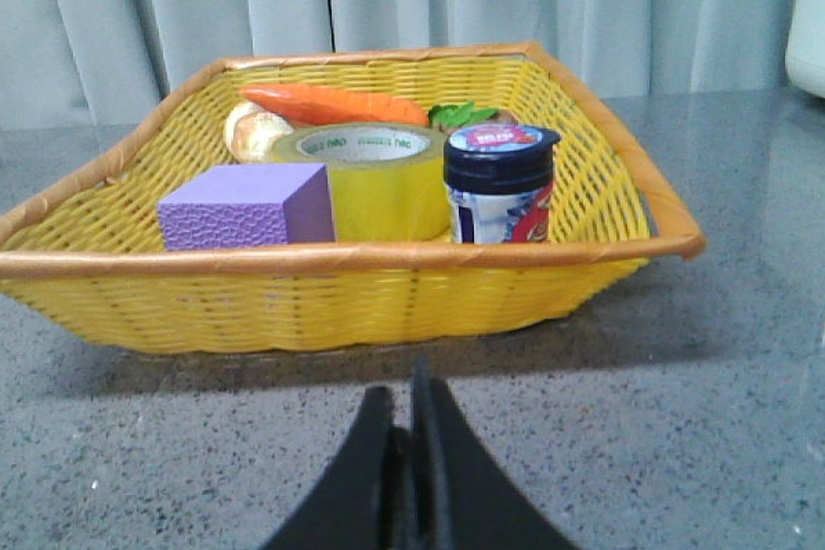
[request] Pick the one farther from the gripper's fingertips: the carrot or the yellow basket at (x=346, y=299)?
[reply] the carrot
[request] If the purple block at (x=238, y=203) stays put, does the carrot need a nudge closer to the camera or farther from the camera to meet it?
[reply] closer
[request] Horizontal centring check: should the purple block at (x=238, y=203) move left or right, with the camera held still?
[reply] right
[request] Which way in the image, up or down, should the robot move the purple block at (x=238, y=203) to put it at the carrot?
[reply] up
